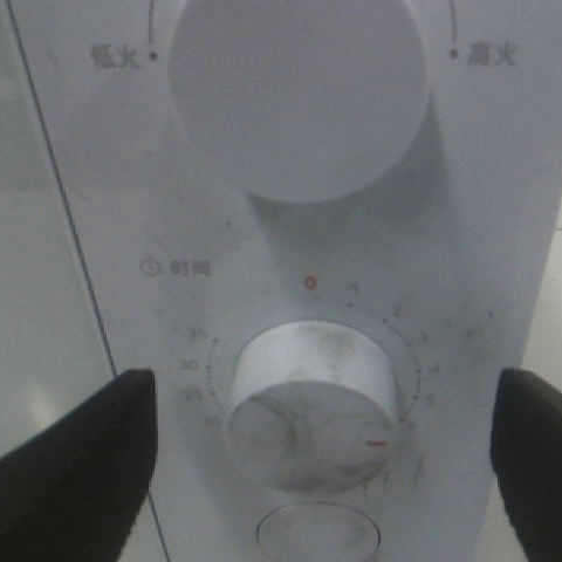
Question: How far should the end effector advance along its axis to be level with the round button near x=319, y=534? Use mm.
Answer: 27 millimeters

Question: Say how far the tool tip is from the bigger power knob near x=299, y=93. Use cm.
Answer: 6.7 centimeters

